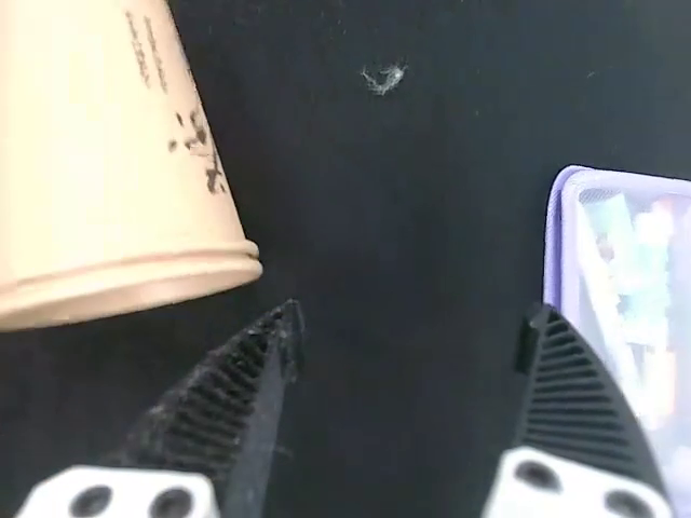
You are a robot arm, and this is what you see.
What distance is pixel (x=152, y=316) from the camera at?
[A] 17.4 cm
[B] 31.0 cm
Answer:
A
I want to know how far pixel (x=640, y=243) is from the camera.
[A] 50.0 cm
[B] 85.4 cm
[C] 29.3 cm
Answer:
C
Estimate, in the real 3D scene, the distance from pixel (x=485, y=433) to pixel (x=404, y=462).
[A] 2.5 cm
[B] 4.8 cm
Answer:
B
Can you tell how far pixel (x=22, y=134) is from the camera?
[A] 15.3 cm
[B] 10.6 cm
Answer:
B
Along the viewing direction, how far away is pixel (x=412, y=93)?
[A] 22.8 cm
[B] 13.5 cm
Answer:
A
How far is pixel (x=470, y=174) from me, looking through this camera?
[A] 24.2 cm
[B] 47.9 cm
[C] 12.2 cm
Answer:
A
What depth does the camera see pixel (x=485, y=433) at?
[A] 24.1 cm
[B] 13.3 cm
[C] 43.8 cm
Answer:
A
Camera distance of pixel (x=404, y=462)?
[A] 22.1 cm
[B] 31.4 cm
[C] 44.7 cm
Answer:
A
